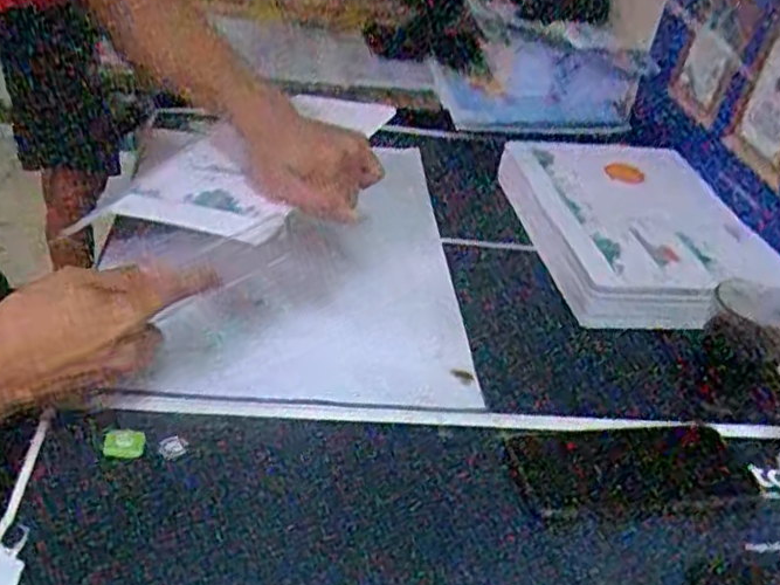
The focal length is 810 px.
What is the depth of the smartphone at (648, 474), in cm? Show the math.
Edge pixels: (512, 479), (749, 470)
Physical size across the line of sight ≈ 17.1 cm
Size in the image = √((749 − 512)² + (479 − 470)²) = 237 px
Depth = focal length × physical size / size in the image = 810 × 17.1 / 237 = 58.4 cm
